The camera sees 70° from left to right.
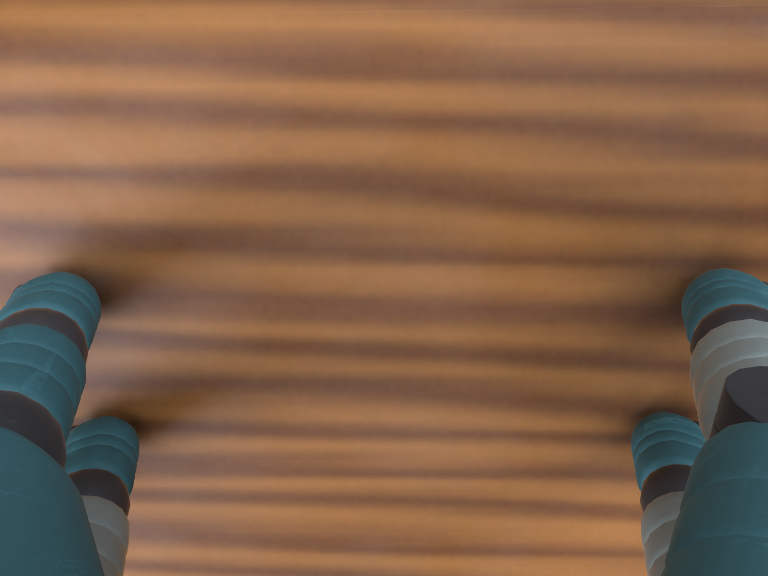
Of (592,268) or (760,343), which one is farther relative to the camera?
(592,268)

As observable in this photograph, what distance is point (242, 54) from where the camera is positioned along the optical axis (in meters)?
0.104

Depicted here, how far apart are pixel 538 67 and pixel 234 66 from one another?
0.189 ft

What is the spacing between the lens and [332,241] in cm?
11.8

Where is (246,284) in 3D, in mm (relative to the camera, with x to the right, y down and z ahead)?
(-30, -1, 122)

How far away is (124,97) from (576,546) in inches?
6.21

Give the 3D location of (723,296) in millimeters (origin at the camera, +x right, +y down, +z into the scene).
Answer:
(63, 2, 102)

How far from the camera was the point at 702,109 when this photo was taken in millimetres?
107

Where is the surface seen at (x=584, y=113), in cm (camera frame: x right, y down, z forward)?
(3.9, -3.4, 10.8)

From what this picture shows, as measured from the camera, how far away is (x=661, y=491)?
0.111 metres

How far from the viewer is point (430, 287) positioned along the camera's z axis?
0.402 ft

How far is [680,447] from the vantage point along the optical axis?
11.9 centimetres

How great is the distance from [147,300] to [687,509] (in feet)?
0.359

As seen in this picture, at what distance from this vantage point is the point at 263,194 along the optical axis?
0.375 feet

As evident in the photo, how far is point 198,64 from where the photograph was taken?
0.104m

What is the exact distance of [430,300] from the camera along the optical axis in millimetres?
124

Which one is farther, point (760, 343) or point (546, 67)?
point (546, 67)

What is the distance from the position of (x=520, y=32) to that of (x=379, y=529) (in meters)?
0.127

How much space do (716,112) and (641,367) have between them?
2.28 inches

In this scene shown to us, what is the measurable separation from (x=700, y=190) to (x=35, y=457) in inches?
4.84

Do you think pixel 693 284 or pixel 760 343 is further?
pixel 693 284
